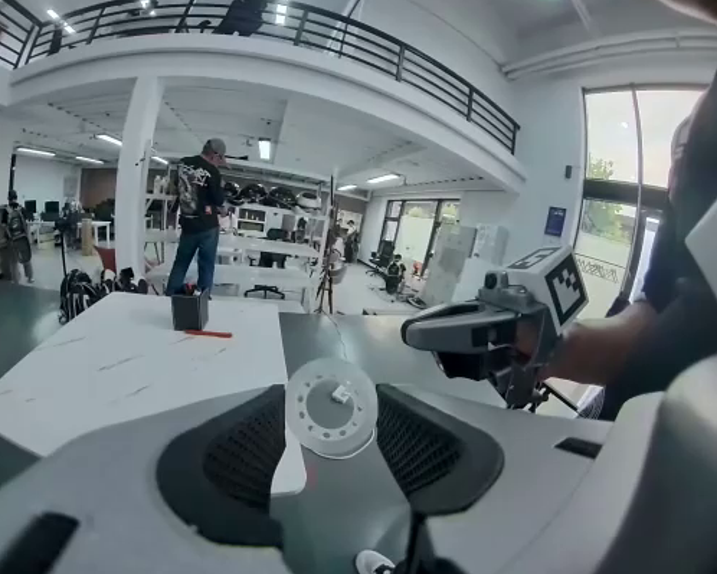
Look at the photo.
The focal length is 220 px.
What's the distance to the roll at <331, 410> from the camera position?
Answer:
About 4.2 feet.
Compare pixel <390, 206> with pixel <432, 115>: which one is closer to the camera?
Answer:
Pixel <432, 115>.
What distance separates pixel <385, 151> from the camera?
Answer:
About 12.4 feet.
Which object, pixel <366, 134> or pixel <455, 275>, has more distance to the camera?
Answer:
Pixel <455, 275>.
